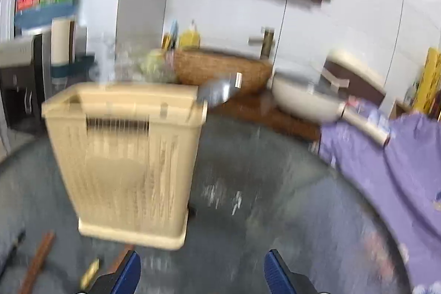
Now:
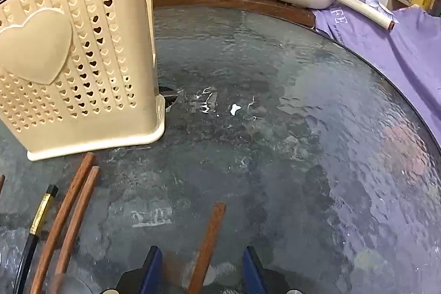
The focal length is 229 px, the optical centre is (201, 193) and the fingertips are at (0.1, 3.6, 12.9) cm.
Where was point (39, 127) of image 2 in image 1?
[97, 208]
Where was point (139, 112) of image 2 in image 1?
[173, 224]
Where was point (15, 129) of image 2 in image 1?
[77, 202]
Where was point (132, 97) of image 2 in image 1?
[171, 214]
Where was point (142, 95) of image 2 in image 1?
[178, 215]
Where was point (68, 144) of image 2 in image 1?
[116, 227]
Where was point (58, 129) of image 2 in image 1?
[111, 214]
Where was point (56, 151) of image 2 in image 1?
[104, 227]
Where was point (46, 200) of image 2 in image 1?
[94, 264]
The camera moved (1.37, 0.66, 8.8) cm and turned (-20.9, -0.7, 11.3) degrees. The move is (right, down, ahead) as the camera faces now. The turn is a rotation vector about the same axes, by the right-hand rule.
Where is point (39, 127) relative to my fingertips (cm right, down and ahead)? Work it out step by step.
Match in image 1: (97, 208)
Lens distortion: too large to triangulate
Depth: about 14.1 cm
Right of the camera: about -12.7 cm
Down from the camera: about -5.2 cm
From the fingertips = (right, down, depth) - fingertips = (-12.7, -5.2, 14.1) - (0.1, 3.6, 12.9) = (-12.8, -8.8, 1.2) cm
Is that point where the fingertips would close? no
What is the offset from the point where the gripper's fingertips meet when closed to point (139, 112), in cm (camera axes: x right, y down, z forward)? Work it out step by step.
Match in image 1: (173, 224)
Lens distortion: too large to triangulate
Depth: about 14.8 cm
Right of the camera: about -4.3 cm
Down from the camera: about -5.6 cm
From the fingertips = (right, down, depth) - fingertips = (-4.3, -5.6, 14.8) - (0.1, 3.6, 12.9) = (-4.4, -9.2, 1.9) cm
Is that point where the fingertips would close? no
